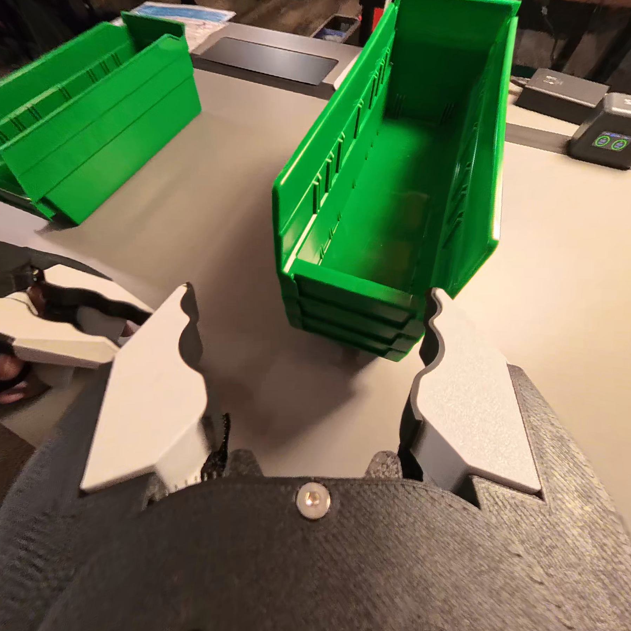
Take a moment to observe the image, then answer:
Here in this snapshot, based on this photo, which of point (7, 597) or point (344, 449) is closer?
point (7, 597)

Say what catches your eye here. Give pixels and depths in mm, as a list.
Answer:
- black flat panel [268,64]: 501 mm
- grey table [214,175]: 374 mm
- small screen [611,134]: 339 mm
- dark box [564,95]: 395 mm

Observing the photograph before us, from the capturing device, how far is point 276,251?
0.563ft

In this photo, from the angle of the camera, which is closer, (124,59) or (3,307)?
(3,307)

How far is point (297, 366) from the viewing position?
0.847 ft

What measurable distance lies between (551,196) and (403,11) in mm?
265

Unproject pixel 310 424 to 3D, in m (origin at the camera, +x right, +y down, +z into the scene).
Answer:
(-0.005, 0.090, 0.237)

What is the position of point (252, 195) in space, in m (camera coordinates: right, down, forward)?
(-0.080, -0.155, 0.356)

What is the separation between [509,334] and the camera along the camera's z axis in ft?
0.877

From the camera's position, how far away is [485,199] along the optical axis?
0.143m

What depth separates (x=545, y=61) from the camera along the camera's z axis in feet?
6.005

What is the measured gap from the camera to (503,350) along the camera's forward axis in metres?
0.261

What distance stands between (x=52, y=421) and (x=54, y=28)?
2.499 m

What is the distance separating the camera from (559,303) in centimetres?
28.0

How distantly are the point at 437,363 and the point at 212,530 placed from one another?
70 mm

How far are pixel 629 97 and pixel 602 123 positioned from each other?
41 millimetres

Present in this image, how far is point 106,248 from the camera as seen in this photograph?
32.2 cm

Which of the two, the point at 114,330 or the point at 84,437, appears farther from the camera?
the point at 114,330
